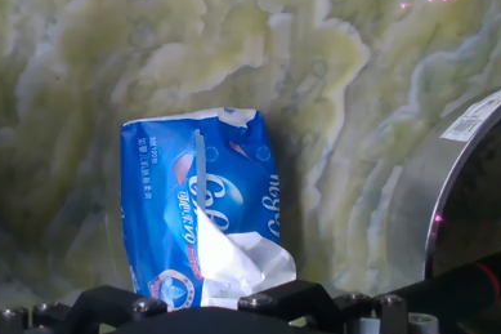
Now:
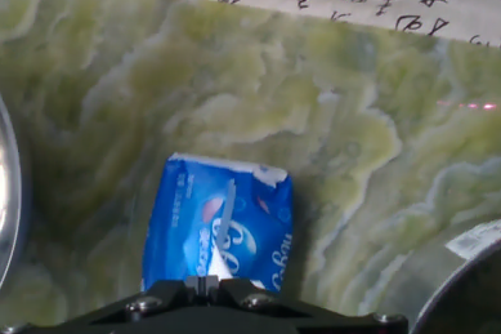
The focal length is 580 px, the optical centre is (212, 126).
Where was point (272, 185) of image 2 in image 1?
[242, 125]
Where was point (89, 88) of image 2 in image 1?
[19, 74]
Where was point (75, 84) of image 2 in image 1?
[3, 74]
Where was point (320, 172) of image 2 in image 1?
[290, 101]
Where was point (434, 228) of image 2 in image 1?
[425, 129]
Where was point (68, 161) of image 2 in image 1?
[18, 160]
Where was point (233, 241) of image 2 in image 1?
[216, 196]
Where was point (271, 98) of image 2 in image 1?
[219, 36]
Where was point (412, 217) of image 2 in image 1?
[399, 123]
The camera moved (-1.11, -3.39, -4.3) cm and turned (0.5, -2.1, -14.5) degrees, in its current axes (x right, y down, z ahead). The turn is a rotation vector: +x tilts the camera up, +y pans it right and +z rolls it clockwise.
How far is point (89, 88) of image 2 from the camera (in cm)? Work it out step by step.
In image 1: (19, 74)
Lens distortion: small
Without the rotation = (19, 74) rotated by (-0.5, 2.1, 14.5) degrees = (61, 36)
Parallax in y = 36 - 88 = -52 px
Pixels from centre = 36 - 126 = -90 px
Depth = (focal length * move down - pixels from centre * move ahead) / parallax = (580 * (-3.39) - (-90) * (-4.3)) / (-52) = (-1966.2 - 387) / (-52) = -2353.2 / (-52) = 45.3 cm
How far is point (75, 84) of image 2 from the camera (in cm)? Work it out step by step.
In image 1: (3, 74)
Lens distortion: small
Without the rotation = (3, 74) rotated by (-0.5, 2.1, 14.5) degrees = (45, 32)
Parallax in y = 32 - 84 = -52 px
Pixels from centre = 32 - 126 = -94 px
Depth = (focal length * move down - pixels from centre * move ahead) / parallax = (580 * (-3.39) - (-94) * (-4.3)) / (-52) = (-1966.2 - 404.2) / (-52) = -2370.4 / (-52) = 45.6 cm
